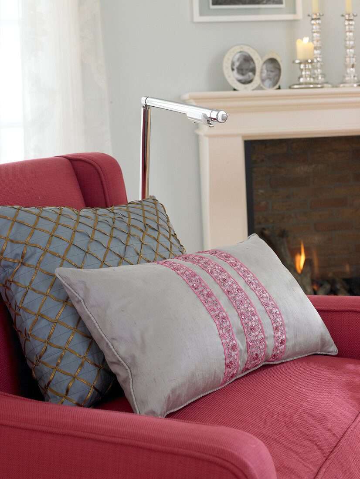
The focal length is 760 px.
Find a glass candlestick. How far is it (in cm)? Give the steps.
Position in the image: (318, 51)
Opposite edges: (314, 13), (323, 86)
Apparent span = sqrt((323 - 314)**2 + (86 - 13)**2) = 74 px
Real span ~ 25.1 cm
Distance = focal length * real span / apparent span = 760 * 25.1 / 74 = 257.8 cm
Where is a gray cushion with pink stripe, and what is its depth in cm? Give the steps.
Position in the image: (196, 321)
Opposite edges: (89, 328), (317, 313)
Apparent span = sqrt((317 - 89)**2 + (328 - 313)**2) = 228 px
Real span ~ 44.9 cm
Distance = focal length * real span / apparent span = 760 * 44.9 / 228 = 149.7 cm
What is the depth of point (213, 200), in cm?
259.0
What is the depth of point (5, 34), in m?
2.365
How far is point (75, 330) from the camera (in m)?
1.492
